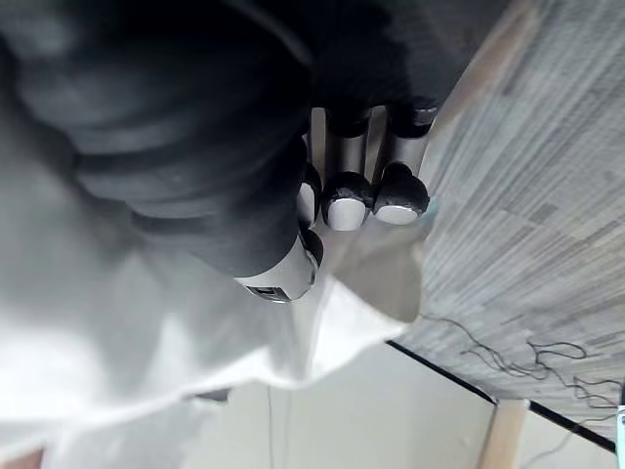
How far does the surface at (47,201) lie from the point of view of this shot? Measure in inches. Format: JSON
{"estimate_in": 4.2}
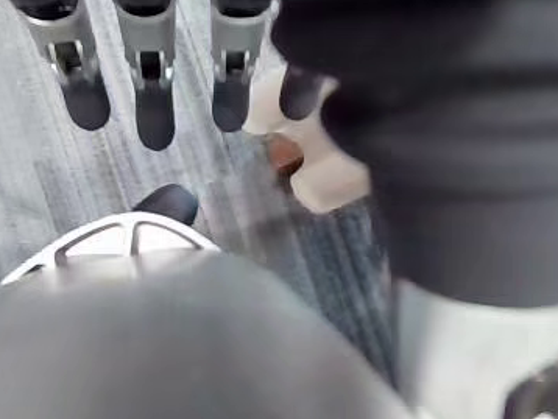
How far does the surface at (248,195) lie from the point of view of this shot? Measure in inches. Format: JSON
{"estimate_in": 24.4}
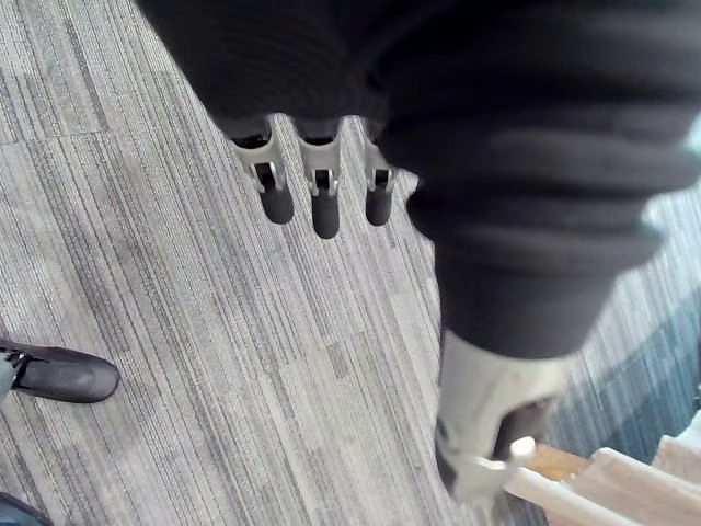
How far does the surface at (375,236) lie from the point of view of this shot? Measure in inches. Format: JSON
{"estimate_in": 27.9}
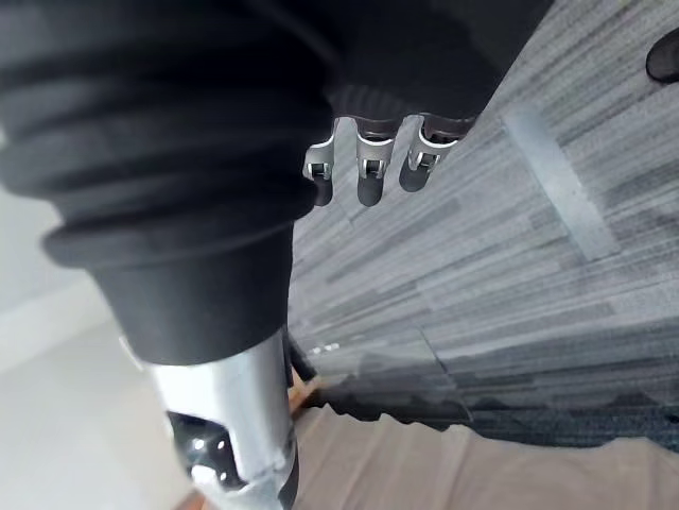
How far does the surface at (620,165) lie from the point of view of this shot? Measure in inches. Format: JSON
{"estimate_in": 19.0}
